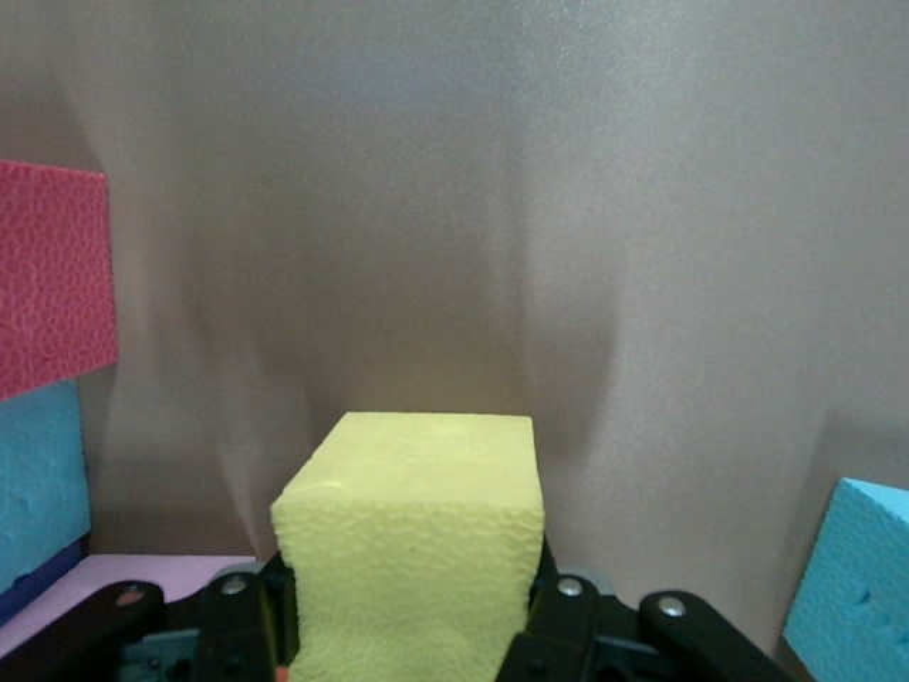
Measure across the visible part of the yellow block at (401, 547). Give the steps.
Real size ≈ 5.7 cm
Edge pixels: (280, 547), (540, 547)
Size in the image = 540 - 280 = 260 px
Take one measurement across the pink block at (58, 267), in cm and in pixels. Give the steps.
Real size ≈ 5.8 cm
Edge pixels: (58, 169), (58, 380)
Size in the image = 380 - 169 = 211 px
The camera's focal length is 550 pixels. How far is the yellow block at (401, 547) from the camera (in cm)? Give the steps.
Distance from the camera = focal length · real size / size in the image = 550 · 5.7 / 260 = 12.1 cm
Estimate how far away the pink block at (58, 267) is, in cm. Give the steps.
Distance from the camera = focal length · real size / size in the image = 550 · 5.8 / 211 = 15.1 cm
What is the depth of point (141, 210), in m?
0.169
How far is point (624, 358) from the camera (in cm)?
16.8
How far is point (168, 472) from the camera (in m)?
0.186
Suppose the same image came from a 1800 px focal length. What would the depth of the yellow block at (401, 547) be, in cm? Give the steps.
Distance from the camera = focal length · real size / size in the image = 1800 · 5.7 / 260 = 39.5 cm
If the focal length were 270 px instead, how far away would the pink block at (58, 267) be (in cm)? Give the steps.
Distance from the camera = focal length · real size / size in the image = 270 · 5.8 / 211 = 7.4 cm
